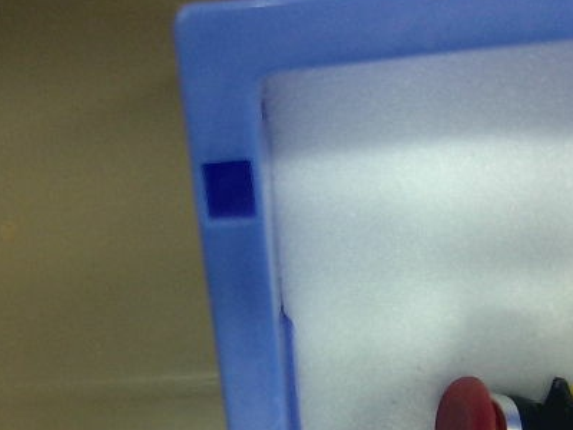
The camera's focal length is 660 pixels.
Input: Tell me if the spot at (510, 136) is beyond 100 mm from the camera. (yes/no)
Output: yes
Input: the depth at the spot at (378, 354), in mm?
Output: about 245 mm
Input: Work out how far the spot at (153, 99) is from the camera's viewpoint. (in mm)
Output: about 241 mm
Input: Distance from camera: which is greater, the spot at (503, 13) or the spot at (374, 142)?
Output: the spot at (374, 142)
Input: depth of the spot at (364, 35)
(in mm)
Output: about 103 mm
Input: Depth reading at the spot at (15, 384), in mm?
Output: about 273 mm
